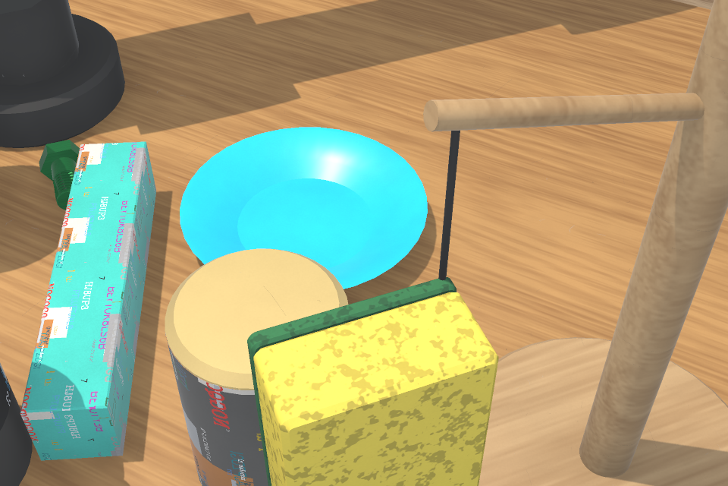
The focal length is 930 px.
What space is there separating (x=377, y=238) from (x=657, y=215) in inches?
9.59

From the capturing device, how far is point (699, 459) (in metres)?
0.432

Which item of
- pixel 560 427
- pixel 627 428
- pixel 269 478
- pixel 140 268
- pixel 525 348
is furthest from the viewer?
pixel 140 268

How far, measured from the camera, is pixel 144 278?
528 mm

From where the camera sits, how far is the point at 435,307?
0.948ft

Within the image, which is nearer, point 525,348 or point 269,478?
point 269,478

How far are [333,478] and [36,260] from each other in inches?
12.60

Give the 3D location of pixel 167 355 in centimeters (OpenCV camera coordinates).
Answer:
(-10.4, 5.9, 49.2)

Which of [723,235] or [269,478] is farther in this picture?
[723,235]

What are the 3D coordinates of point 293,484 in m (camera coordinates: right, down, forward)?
(-0.021, 0.073, 0.281)

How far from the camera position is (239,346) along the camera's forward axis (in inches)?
14.03

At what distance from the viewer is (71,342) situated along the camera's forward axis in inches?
17.57

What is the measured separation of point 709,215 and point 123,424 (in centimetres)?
29.1

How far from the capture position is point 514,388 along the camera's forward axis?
18.13 inches

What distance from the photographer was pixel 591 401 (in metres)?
0.455

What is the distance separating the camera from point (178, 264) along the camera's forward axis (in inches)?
21.24

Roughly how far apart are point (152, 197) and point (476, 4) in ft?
1.070
